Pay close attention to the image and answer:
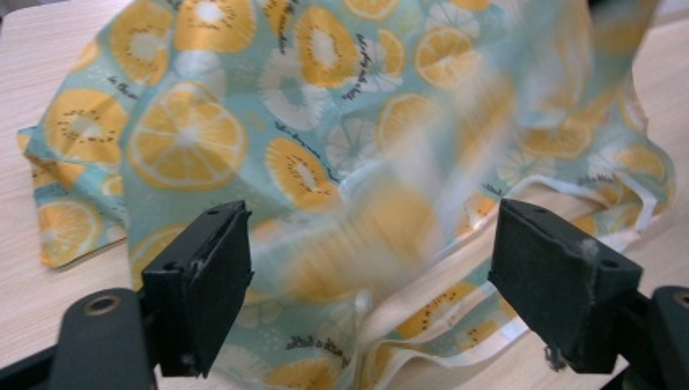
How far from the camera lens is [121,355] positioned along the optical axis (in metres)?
0.052

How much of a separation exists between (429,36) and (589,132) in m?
0.139

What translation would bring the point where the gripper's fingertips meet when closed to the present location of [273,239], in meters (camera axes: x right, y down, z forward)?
(-0.043, 0.013, 0.052)

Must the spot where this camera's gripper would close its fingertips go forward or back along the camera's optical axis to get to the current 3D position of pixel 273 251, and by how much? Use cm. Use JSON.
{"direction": "forward", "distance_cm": 4.9}

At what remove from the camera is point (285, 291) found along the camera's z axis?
163 millimetres

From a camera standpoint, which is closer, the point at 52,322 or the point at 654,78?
the point at 52,322

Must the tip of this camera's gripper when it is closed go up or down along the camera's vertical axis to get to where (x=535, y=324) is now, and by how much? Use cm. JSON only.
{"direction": "down", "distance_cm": 2.2}

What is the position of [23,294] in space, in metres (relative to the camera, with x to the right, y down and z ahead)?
(-0.168, 0.052, 0.184)

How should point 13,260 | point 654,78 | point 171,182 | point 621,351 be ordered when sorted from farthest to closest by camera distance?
point 654,78 → point 13,260 → point 171,182 → point 621,351

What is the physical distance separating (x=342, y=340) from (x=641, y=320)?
128 mm

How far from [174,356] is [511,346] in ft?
0.514

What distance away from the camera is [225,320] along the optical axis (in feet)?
0.271

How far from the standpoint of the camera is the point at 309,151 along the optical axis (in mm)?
200

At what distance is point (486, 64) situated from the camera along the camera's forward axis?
0.804 feet

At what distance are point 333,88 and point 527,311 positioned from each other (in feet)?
0.560

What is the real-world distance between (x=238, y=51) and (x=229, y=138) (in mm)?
48

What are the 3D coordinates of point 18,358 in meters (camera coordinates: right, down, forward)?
(-0.152, 0.076, 0.164)

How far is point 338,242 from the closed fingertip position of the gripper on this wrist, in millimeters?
66

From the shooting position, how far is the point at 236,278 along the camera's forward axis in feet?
0.294

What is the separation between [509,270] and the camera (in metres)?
0.091

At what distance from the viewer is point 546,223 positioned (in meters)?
0.082

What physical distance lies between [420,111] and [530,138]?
87 millimetres

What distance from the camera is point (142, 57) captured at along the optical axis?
0.699 ft

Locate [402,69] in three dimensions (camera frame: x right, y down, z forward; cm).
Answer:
(3.9, -8.6, 23.9)

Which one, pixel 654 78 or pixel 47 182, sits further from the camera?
pixel 654 78

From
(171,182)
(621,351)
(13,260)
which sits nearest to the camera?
(621,351)
